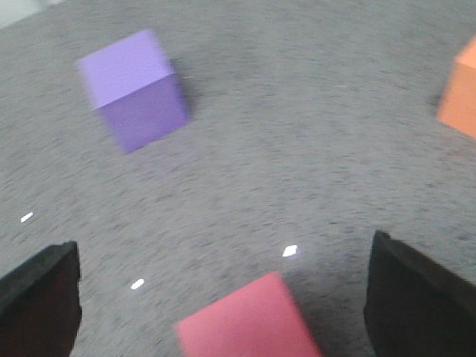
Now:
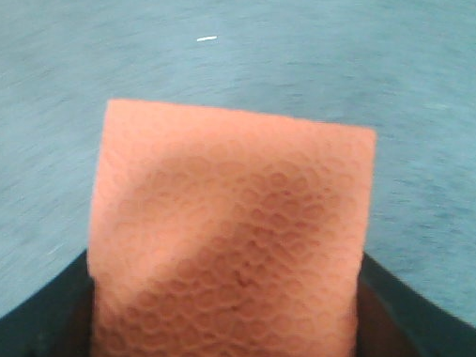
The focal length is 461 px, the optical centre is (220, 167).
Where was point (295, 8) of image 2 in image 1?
out of view
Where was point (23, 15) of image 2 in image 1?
out of view
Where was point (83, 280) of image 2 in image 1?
on the gripper
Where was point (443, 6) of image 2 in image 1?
out of view
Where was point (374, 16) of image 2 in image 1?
out of view
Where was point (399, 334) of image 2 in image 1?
on the gripper
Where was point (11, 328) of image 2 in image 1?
on the gripper
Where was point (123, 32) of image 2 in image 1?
out of view
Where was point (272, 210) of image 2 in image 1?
out of view
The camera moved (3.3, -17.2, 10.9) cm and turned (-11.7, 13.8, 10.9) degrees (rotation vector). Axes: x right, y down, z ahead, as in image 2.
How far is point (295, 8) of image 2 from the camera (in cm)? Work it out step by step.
Match in image 1: out of view, so can't triangulate
Estimated depth ≈ 28.0 cm
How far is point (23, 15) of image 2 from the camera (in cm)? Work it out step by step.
Match in image 1: out of view, so can't triangulate
Estimated depth ≈ 29.0 cm
